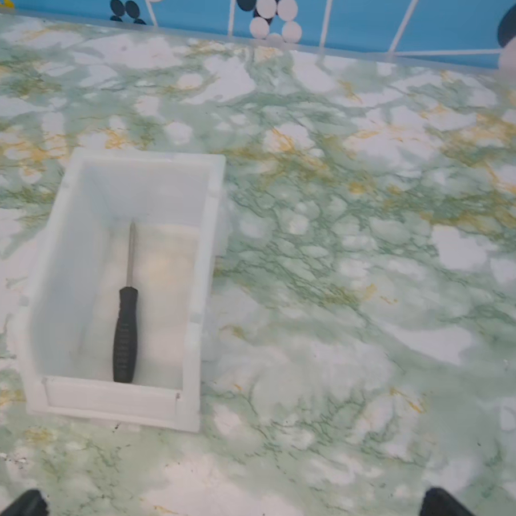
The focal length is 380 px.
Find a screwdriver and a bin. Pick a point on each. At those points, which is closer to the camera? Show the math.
Screwdriver: at (126, 324), depth ≈ 30.3 cm
Bin: at (111, 399), depth ≈ 25.6 cm
Compare the depths: 25.6 < 30.3
Closer to the camera: bin
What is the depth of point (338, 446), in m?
0.277
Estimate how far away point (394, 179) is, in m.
0.374
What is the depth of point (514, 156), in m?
0.380
